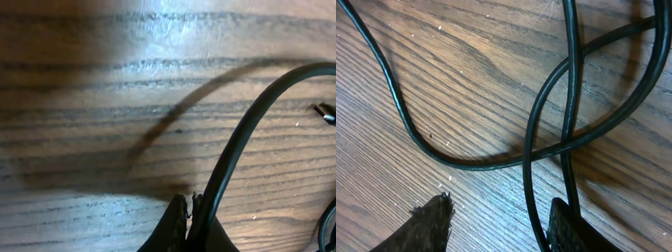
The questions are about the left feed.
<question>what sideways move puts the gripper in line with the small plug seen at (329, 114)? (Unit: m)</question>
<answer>right by 0.069 meters</answer>
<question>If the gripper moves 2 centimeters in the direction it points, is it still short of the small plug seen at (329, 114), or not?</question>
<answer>yes</answer>
